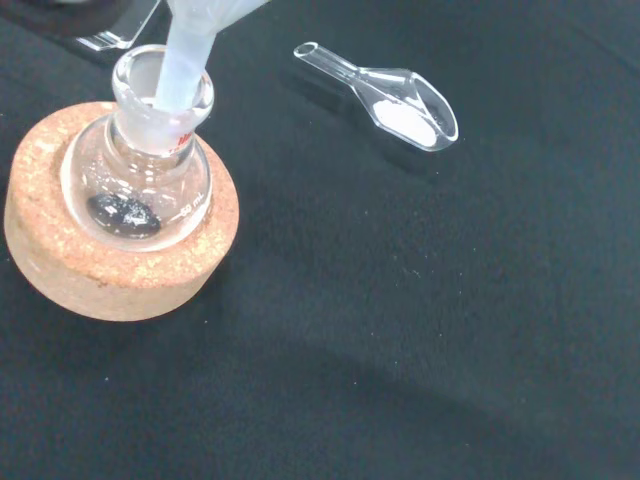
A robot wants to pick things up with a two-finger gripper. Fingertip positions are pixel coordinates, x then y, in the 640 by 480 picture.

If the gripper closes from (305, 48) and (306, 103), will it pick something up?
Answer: No

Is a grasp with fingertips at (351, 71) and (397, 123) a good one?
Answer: No

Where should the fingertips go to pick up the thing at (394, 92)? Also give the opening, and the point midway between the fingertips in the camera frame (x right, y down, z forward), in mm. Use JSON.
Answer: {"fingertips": [[368, 62], [380, 136]], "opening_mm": 57, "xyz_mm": [30, -82, 351]}

